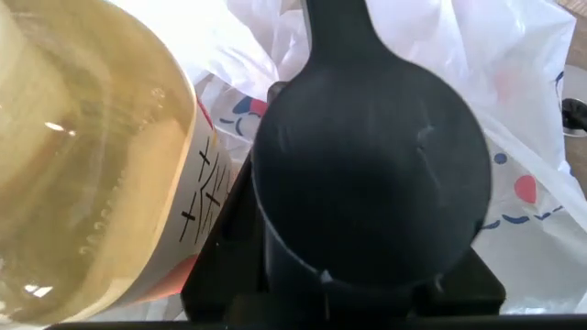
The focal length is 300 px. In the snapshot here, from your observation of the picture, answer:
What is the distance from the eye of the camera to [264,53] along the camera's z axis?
0.592 feet

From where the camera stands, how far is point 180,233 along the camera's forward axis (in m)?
0.072

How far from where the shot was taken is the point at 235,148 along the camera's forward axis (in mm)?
197

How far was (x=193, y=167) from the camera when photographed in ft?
0.237

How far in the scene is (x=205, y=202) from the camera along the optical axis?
8.4 centimetres

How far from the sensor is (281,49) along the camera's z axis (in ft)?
0.584

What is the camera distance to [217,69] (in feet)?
0.635

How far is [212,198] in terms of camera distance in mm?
91

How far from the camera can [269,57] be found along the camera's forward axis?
0.593 feet
